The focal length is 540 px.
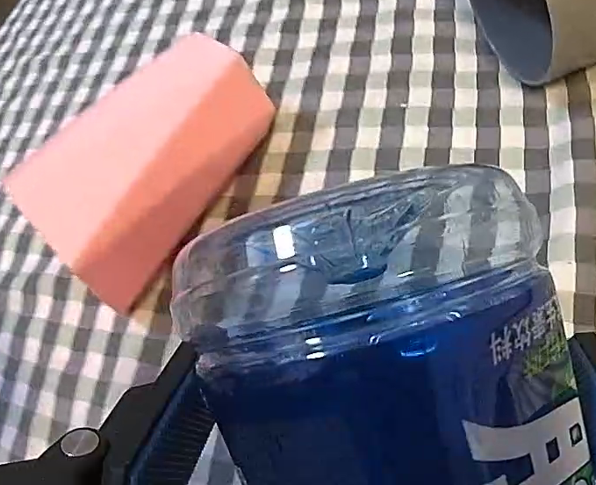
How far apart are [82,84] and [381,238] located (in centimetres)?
25.9

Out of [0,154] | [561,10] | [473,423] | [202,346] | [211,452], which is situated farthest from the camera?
[0,154]

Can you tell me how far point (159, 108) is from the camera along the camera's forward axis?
176 millimetres

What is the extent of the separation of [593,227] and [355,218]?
117 millimetres

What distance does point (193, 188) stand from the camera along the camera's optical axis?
186 mm

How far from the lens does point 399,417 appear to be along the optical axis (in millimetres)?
74

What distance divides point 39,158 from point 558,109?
7.57 inches

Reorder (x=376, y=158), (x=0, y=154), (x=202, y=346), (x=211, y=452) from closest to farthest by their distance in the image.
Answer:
(x=202, y=346)
(x=211, y=452)
(x=376, y=158)
(x=0, y=154)

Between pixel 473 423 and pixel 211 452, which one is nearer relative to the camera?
pixel 473 423

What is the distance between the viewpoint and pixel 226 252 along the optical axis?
0.300 feet

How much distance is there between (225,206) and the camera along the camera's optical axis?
21.4 centimetres

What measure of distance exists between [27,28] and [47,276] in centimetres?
22.1

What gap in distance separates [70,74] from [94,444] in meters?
0.269

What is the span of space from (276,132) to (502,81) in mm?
96

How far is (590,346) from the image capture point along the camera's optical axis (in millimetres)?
94

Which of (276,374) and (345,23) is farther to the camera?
(345,23)

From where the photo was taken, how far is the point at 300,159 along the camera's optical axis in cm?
21.3

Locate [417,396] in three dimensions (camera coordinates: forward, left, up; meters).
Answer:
(0.074, -0.016, -0.022)

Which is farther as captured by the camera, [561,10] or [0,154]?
[0,154]

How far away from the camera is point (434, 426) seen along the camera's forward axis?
0.074 meters

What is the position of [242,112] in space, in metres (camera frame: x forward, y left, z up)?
(0.191, 0.021, 0.046)

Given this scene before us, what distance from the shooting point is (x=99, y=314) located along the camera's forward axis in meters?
0.209

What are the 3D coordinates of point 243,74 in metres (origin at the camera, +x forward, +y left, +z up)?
(0.189, 0.021, 0.060)
